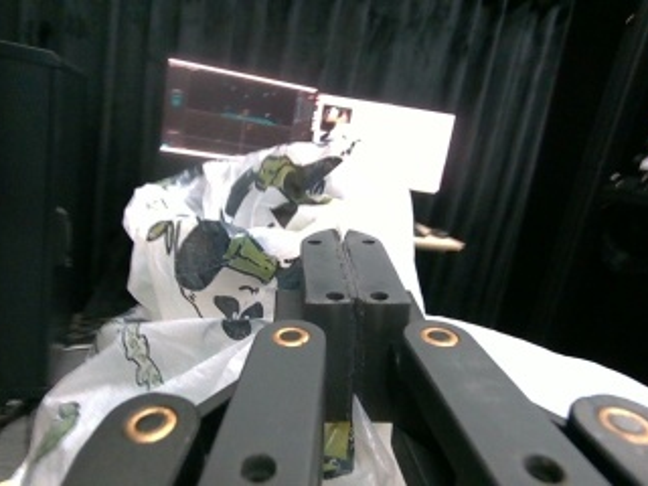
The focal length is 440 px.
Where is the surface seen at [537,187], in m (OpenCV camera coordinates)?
(0.691, -0.181, 1.471)

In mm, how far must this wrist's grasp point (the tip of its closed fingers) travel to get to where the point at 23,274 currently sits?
1441

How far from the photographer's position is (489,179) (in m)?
2.444

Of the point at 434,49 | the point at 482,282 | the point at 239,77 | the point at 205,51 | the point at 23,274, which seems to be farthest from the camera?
the point at 482,282

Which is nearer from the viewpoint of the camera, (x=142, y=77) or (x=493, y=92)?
(x=142, y=77)

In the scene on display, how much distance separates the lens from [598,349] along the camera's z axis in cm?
149.8

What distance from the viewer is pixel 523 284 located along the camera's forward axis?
154.3cm

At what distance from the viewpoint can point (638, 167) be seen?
54.13 inches

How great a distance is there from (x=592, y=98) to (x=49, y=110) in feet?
5.352

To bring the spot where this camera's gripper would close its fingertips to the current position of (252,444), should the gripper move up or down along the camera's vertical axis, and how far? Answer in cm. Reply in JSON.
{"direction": "down", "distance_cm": 1.7}

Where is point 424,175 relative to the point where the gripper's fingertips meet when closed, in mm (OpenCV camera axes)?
(422, -297, 1796)

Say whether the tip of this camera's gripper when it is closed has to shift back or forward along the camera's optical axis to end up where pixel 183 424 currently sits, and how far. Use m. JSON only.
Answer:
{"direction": "back", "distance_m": 0.058}

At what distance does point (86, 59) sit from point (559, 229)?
188.5 cm

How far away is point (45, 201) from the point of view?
1.211 meters

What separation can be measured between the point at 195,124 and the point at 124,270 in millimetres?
794

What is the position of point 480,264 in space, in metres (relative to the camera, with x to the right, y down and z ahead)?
(0.895, 0.122, 2.581)

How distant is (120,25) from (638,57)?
180.6 centimetres

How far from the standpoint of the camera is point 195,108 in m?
1.639

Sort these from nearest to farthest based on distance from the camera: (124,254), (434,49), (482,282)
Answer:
(124,254), (434,49), (482,282)

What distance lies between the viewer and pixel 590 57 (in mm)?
1409

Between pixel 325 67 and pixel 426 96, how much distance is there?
21.18 inches

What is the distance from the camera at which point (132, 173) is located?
186.2 centimetres

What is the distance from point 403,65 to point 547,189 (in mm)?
982

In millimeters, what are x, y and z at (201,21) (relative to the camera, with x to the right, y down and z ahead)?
(-508, -918, 1776)

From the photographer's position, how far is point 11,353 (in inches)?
50.92

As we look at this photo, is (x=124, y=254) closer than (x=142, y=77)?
No
